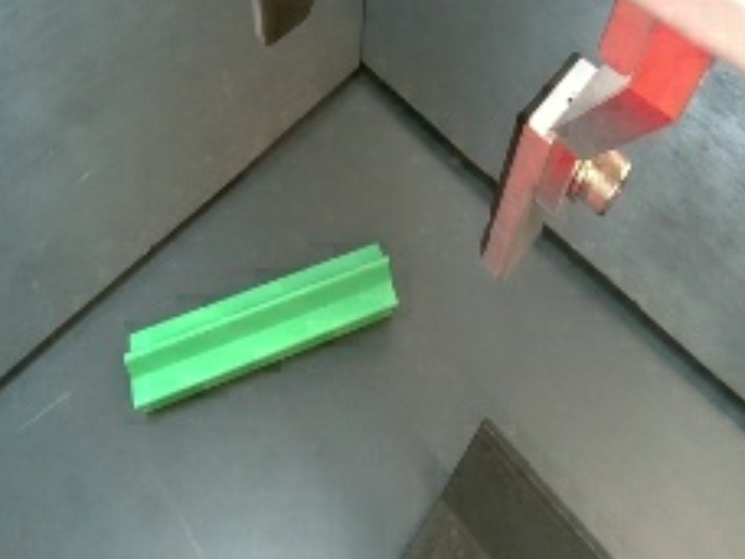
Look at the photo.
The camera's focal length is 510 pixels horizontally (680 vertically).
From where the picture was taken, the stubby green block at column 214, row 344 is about 28.2 cm away.
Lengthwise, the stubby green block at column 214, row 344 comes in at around 15.0 cm.
